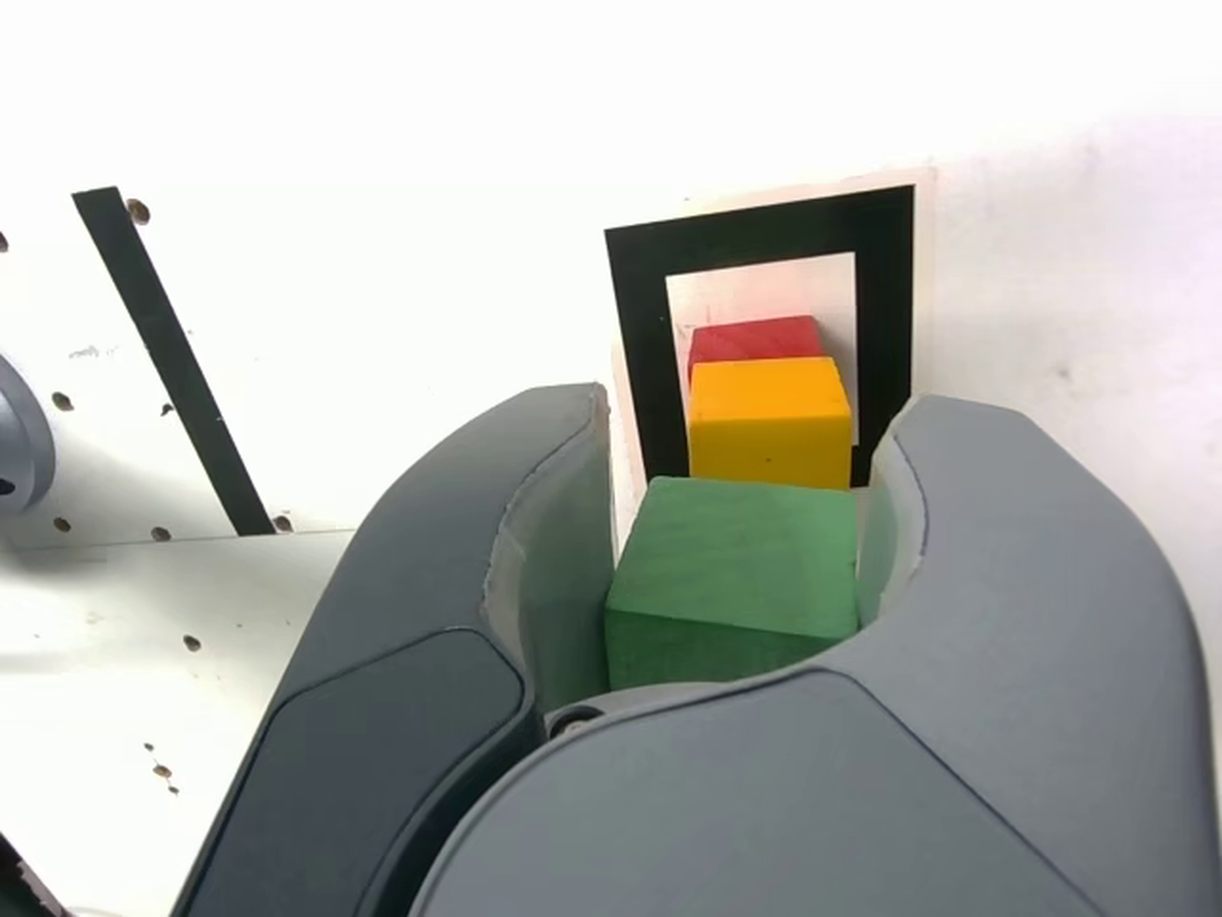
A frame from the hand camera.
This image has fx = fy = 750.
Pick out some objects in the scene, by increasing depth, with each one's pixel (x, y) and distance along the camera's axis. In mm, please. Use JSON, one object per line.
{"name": "yellow cube", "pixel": [774, 421], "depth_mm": 188}
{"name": "red cube", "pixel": [787, 337], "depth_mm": 240}

